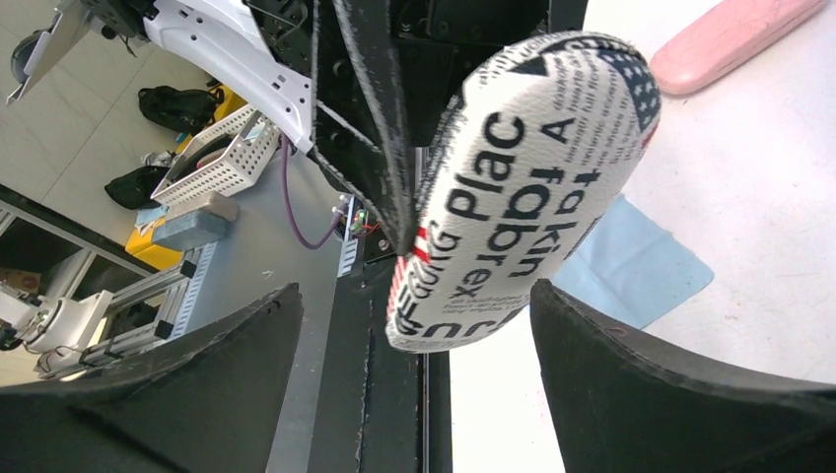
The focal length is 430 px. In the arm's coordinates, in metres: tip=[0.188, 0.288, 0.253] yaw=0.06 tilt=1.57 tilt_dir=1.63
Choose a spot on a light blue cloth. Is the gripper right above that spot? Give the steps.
Light blue cloth: pixel (631, 271)
Where the gripper would land: (418, 293)
Gap right in the image ≈ 0.067 m
Gap up in the image ≈ 0.126 m
Image right, in the arm's axes = (cos(yaw), sin(yaw)) = (cos(0.06), sin(0.06)) = (0.998, 0.060)
Image up, in the arm's axes = (-sin(yaw), cos(yaw)) = (-0.060, 0.998)
Move = gap right × image right + gap up × image up = 0.067 × (0.998, 0.060) + 0.126 × (-0.060, 0.998) = (0.059, 0.130) m
Goal = tip + move = (0.188, 0.288) + (0.059, 0.130) = (0.247, 0.418) m
Length of the move = √(0.059² + 0.130²) = 0.143 m
Lined up (within 0.02 m)? 0.143 ≥ 0.02, so no
